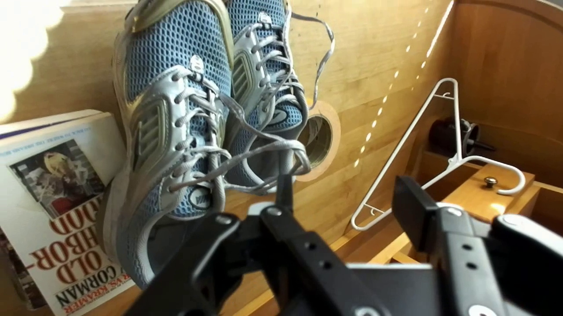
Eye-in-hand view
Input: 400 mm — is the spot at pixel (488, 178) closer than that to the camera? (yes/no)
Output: no
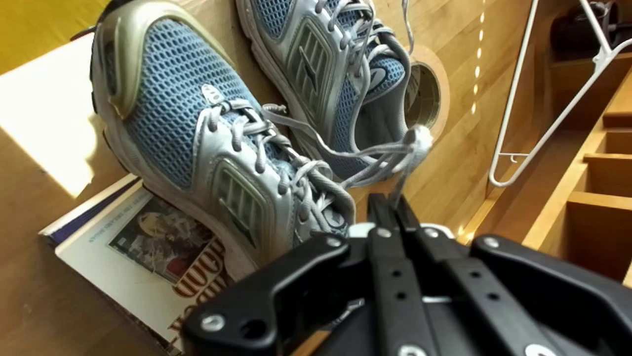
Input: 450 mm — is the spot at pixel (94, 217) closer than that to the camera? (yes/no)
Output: yes
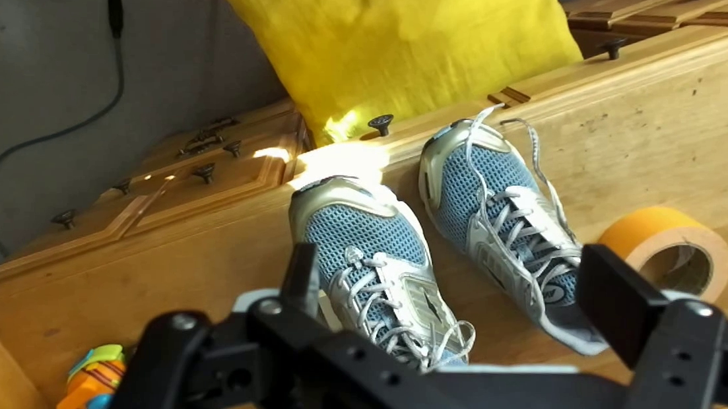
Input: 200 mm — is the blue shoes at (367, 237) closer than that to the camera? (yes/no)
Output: no
